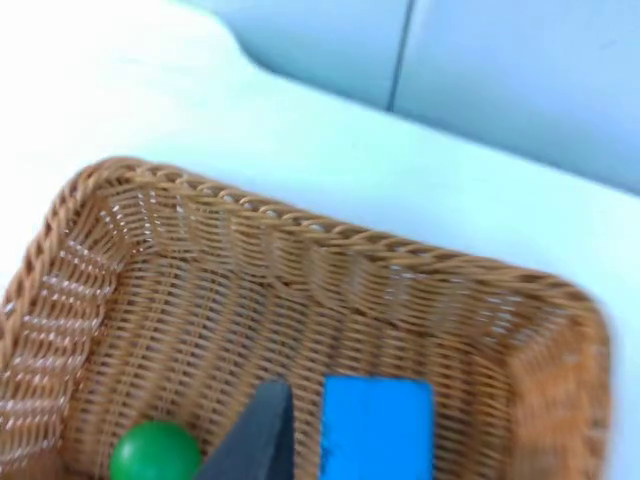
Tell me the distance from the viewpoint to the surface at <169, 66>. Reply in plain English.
Roughly 16.0 in from the viewpoint.
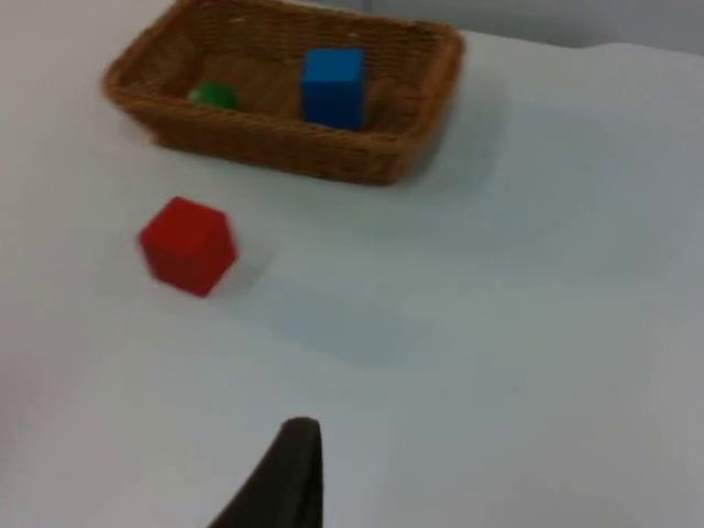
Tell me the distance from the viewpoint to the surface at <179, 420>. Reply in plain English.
Roughly 17.0 in from the viewpoint.
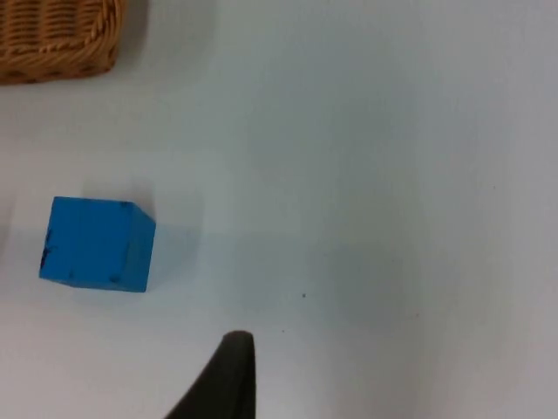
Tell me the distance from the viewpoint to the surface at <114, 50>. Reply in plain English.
Roughly 14.7 in from the viewpoint.
